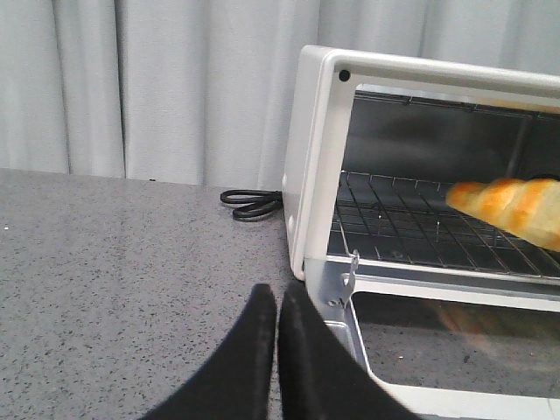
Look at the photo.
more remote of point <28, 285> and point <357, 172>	point <357, 172>
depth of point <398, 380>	29 centimeters
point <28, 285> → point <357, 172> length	38 centimeters
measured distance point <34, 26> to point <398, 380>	56 centimeters
